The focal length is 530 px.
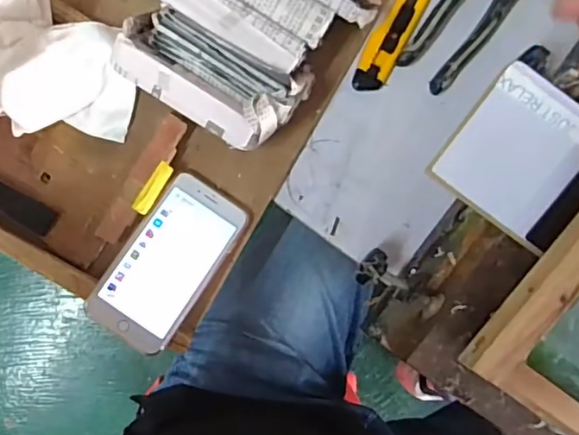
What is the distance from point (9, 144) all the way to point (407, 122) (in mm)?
367

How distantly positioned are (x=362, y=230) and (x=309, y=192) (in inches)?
2.43

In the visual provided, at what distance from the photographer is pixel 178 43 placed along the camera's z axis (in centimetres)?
42.6

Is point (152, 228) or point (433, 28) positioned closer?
point (152, 228)

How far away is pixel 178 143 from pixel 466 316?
11.42 inches

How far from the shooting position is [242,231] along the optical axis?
1.609 feet

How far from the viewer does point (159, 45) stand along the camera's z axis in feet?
1.398

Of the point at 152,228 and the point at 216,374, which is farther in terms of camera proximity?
the point at 216,374

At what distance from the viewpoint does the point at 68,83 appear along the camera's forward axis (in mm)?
456

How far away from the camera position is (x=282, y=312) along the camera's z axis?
1.907 ft

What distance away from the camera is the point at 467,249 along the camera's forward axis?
0.510m

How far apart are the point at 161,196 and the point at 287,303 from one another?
0.194 metres

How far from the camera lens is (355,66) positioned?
20.63 inches

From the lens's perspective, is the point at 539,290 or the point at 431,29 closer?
the point at 539,290

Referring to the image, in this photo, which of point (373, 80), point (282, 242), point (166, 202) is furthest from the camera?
point (282, 242)

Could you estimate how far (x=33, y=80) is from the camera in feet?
1.422

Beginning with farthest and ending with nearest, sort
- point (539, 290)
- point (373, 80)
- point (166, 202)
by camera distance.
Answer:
1. point (373, 80)
2. point (166, 202)
3. point (539, 290)

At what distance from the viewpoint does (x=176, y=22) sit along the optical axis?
0.427 metres

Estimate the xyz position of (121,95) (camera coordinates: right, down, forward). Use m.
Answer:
(-0.149, -0.107, 0.466)

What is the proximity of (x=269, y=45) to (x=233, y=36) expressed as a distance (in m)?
0.029

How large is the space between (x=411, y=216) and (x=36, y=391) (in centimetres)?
96.0

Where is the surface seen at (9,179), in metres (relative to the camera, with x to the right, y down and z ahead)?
(-0.255, -0.036, 0.459)

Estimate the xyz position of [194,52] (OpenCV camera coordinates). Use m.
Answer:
(-0.076, -0.128, 0.429)
